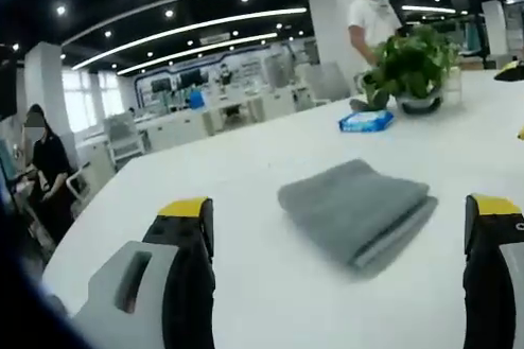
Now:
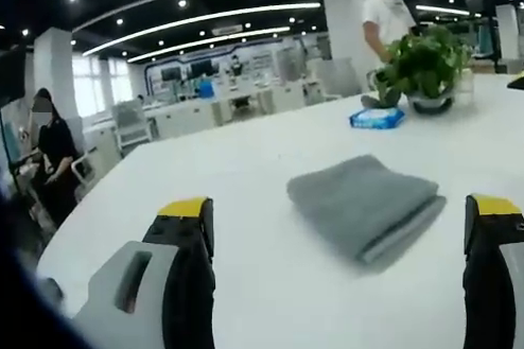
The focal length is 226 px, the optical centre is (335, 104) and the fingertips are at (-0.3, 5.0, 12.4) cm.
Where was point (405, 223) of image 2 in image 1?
[396, 226]
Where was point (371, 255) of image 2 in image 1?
[363, 260]
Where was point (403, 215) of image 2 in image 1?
[394, 219]
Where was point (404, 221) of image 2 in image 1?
[396, 224]
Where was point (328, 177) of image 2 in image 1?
[317, 184]
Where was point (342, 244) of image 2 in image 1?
[334, 250]
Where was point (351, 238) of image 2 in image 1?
[343, 243]
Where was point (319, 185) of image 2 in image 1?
[309, 192]
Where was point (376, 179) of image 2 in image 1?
[365, 184]
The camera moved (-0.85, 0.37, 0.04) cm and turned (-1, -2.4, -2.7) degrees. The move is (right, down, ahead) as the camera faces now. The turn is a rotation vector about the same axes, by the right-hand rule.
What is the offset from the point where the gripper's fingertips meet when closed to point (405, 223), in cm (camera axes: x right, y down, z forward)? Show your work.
Match in image 1: (396, 226)
Lens distortion: too large to triangulate
Depth ≈ 25.8 cm
Right of the camera ≈ 9.2 cm
Down from the camera ≈ 15.6 cm
Offset = (right, down, depth) - fingertips = (9.2, 15.6, 25.8) - (-0.3, 5.0, 12.4) = (9.5, 10.6, 13.4) cm
Between the fingers? no
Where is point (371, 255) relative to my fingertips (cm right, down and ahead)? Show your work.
Match in image 1: (363, 260)
Lens distortion: too large to triangulate
Depth ≈ 21.3 cm
Right of the camera ≈ 4.1 cm
Down from the camera ≈ 17.1 cm
Offset = (right, down, depth) - fingertips = (4.1, 17.1, 21.3) - (-0.3, 5.0, 12.4) = (4.4, 12.1, 8.9) cm
Between the fingers? no
